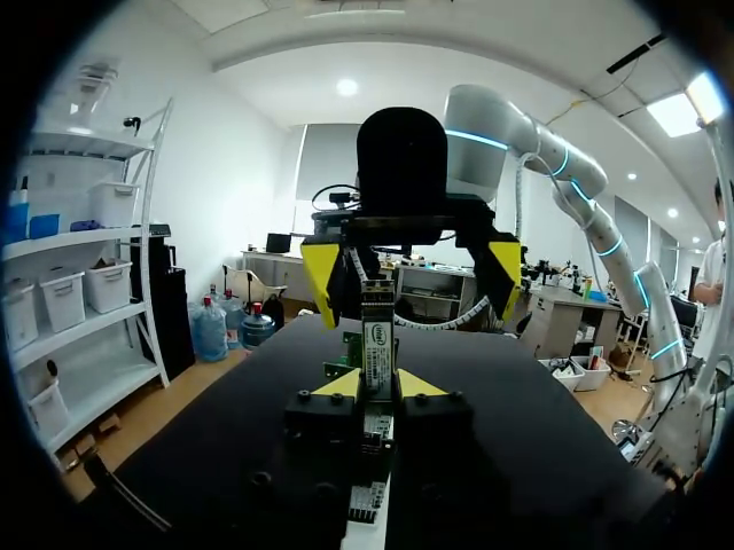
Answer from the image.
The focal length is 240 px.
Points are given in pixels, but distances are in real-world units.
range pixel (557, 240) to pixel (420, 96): 2.50m
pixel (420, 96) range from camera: 1.94m
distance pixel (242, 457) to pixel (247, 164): 2.93m
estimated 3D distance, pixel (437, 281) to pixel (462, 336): 2.25m
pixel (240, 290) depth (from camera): 1.91m
